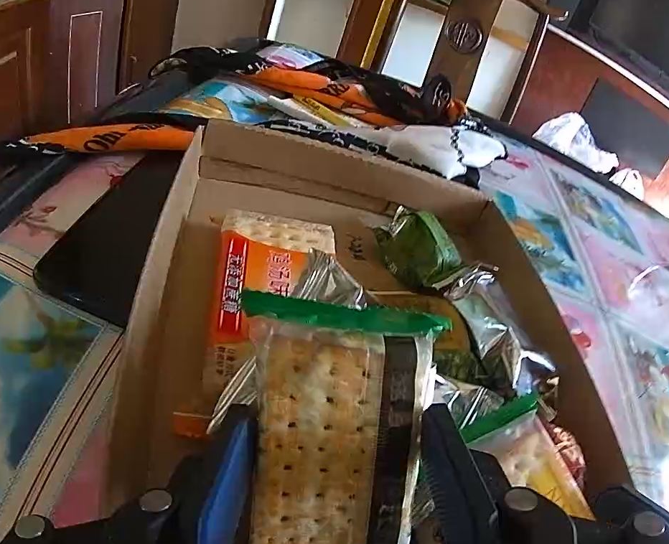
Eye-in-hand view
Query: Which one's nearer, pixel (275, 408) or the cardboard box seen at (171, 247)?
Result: pixel (275, 408)
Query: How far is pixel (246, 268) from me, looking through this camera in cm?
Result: 19.0
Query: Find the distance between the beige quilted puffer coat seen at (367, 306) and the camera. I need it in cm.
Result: Not in view.
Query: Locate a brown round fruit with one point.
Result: Not in view.
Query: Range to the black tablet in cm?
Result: 19.8
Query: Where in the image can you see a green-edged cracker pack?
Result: (321, 463)
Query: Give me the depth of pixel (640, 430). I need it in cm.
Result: 22.6
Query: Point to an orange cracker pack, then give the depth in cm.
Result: (250, 276), 18.7 centimeters
